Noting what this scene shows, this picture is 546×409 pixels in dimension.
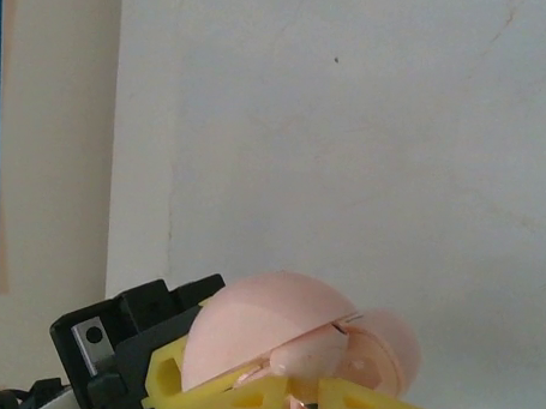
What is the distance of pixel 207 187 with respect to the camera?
445 millimetres

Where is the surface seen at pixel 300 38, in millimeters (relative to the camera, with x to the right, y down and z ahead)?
(20, -119, 343)

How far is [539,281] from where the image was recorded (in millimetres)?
201

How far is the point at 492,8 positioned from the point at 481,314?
14.9cm

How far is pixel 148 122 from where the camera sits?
561 mm

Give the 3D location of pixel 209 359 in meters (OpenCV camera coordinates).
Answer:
(-0.015, 0.036, 0.110)

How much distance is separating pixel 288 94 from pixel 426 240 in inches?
6.31

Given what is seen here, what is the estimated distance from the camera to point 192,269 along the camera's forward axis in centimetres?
46.2

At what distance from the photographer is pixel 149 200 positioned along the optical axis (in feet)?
1.81

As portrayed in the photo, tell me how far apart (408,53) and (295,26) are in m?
0.11

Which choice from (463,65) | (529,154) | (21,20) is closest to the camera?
(529,154)

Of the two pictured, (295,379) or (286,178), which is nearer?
(295,379)

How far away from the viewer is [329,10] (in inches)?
12.58

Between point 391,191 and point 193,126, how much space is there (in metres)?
0.26

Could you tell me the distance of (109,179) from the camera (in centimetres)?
72.8

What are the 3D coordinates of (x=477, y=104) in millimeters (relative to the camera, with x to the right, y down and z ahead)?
(101, -49, 230)

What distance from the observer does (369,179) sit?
0.934ft

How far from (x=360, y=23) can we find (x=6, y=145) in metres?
0.54

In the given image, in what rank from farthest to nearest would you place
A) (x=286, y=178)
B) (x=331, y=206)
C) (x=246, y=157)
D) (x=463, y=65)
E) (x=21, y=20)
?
1. (x=21, y=20)
2. (x=246, y=157)
3. (x=286, y=178)
4. (x=331, y=206)
5. (x=463, y=65)

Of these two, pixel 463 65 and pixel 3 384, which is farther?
pixel 3 384

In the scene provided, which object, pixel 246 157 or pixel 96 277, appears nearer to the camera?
pixel 246 157

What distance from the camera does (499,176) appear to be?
0.22m

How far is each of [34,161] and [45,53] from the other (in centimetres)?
14.8
